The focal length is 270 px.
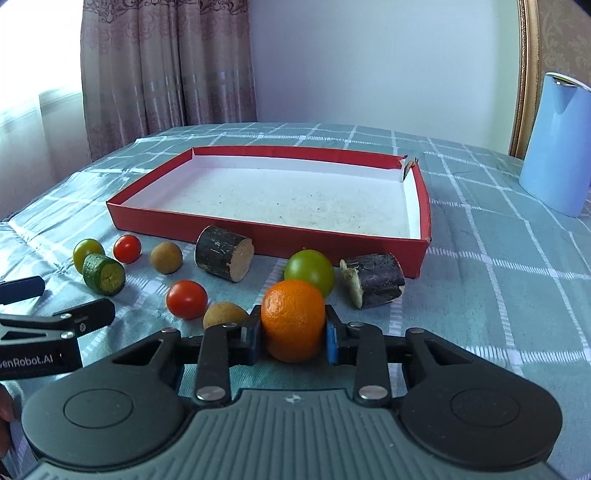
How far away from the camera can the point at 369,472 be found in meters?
0.034

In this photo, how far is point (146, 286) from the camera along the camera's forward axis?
0.199 m

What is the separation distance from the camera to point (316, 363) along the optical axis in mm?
143

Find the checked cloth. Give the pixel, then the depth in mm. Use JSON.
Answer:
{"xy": [498, 314], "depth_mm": 161}

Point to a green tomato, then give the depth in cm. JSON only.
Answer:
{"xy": [309, 272], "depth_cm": 16.7}

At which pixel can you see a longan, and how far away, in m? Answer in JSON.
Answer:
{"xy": [224, 314], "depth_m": 0.135}

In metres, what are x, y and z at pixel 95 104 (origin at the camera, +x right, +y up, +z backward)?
(-0.685, 0.495, -0.677)

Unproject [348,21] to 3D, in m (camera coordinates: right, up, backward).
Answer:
(0.227, 0.938, -0.851)

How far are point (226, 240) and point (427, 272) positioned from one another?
0.158m

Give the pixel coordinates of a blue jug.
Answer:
(554, 144)

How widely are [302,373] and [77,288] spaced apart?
20.4 cm

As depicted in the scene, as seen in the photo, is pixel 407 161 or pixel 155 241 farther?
pixel 407 161

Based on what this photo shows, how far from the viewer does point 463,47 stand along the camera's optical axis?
67.3 centimetres

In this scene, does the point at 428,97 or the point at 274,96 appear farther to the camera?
the point at 274,96

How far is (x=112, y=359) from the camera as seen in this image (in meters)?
0.063

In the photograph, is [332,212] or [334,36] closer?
[332,212]

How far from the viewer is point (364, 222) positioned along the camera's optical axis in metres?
0.264

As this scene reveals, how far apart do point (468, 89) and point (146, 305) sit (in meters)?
1.149

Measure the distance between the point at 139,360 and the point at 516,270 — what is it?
286mm

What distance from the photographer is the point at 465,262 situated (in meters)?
0.211

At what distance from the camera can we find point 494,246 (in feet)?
0.750
